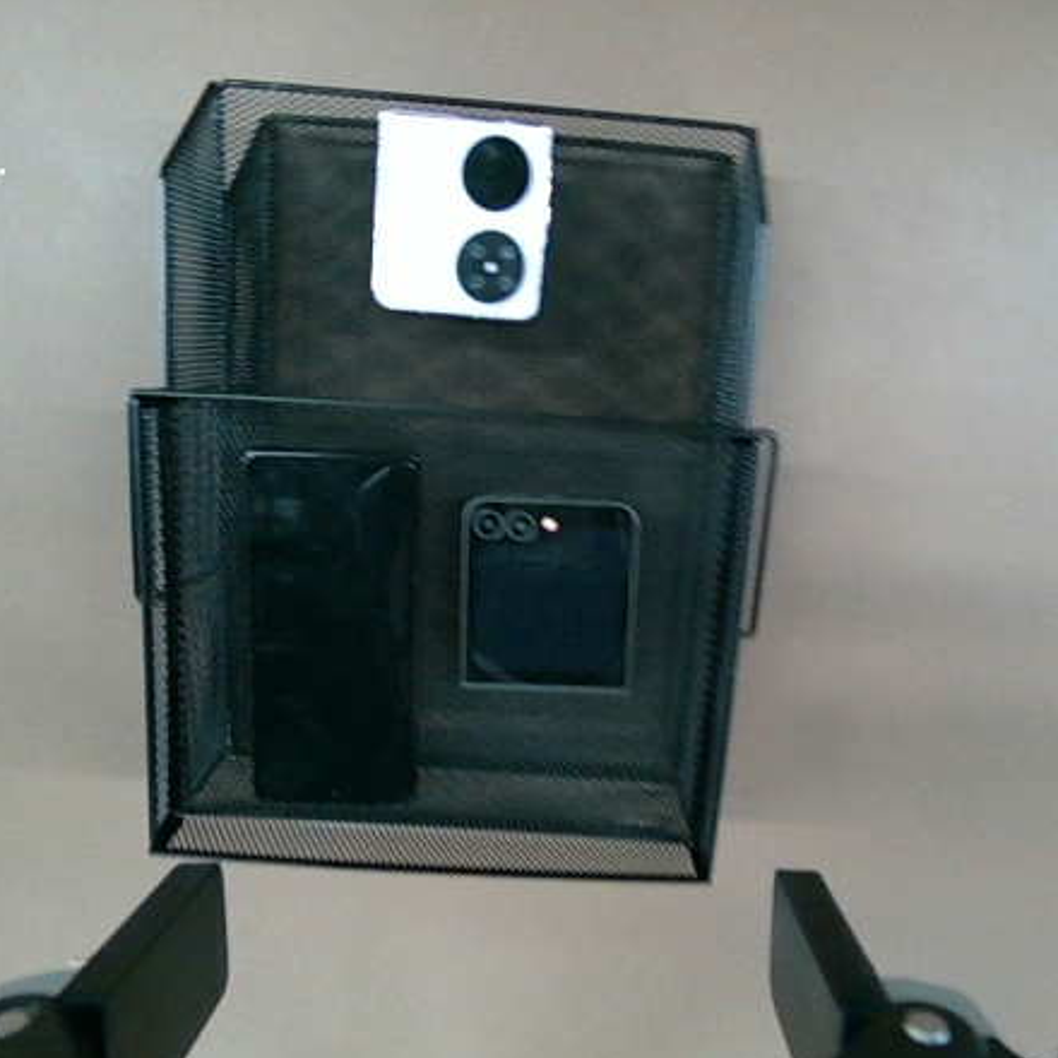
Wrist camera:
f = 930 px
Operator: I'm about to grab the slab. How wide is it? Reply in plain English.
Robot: My estimate is 6.8 cm.
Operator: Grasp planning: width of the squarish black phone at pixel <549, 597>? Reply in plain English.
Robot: 6.8 cm, roughly.
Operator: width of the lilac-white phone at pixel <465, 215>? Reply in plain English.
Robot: I'd estimate 8.0 cm.
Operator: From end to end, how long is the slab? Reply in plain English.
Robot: Around 15.4 cm long.
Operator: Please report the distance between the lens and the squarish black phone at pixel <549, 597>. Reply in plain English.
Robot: It's 39.0 cm away.
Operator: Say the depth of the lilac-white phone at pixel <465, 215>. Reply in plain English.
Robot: Roughly 41.2 cm from the viewpoint.
